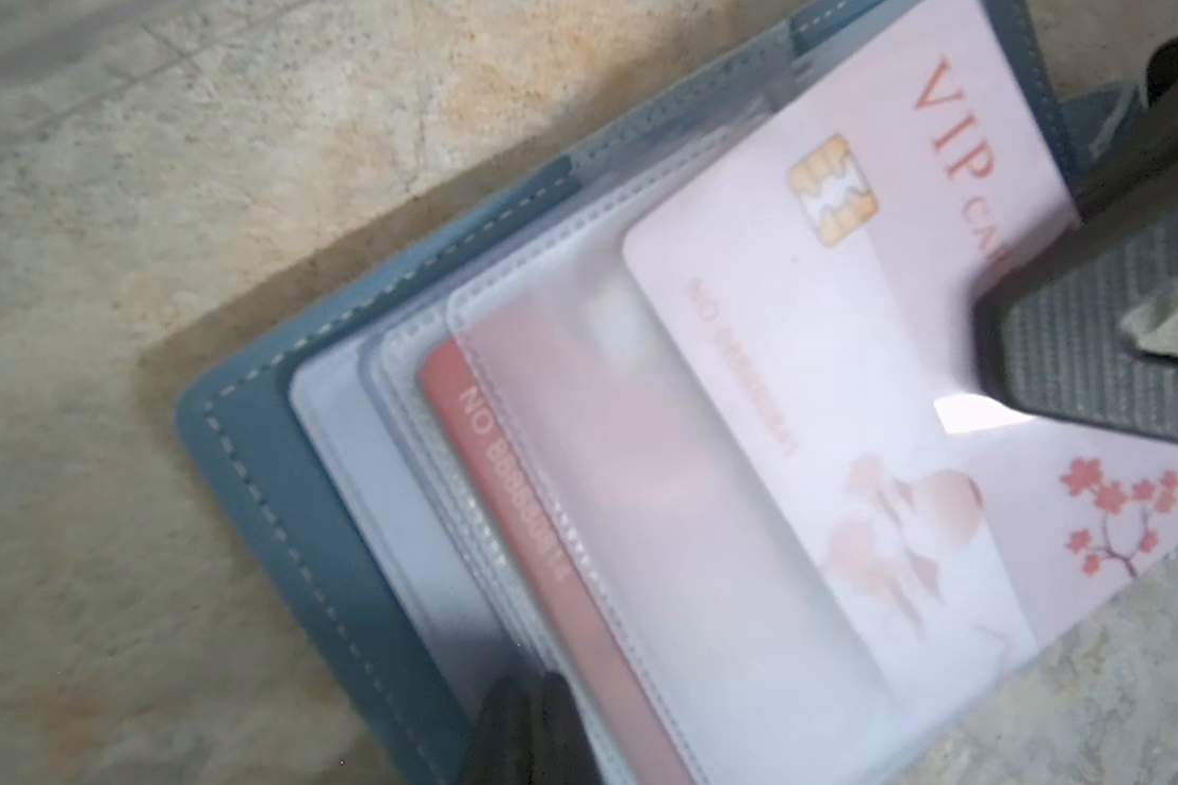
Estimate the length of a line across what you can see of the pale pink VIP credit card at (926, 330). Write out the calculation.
Physical span ~ 8.5 cm
Opposite edges: (786, 107), (1098, 603)
Span in pixels = sqrt((1098 - 786)**2 + (603 - 107)**2) = 586 px
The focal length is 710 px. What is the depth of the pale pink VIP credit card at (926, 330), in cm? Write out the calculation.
Distance = focal length * physical span / span in pixels = 710 * 8.5 / 586 = 10.3 cm
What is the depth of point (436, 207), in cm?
9.7
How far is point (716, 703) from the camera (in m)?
0.094
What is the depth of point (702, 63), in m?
0.113
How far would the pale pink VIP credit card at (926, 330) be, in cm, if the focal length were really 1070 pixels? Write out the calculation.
Distance = focal length * physical span / span in pixels = 1070 * 8.5 / 586 = 15.5 cm
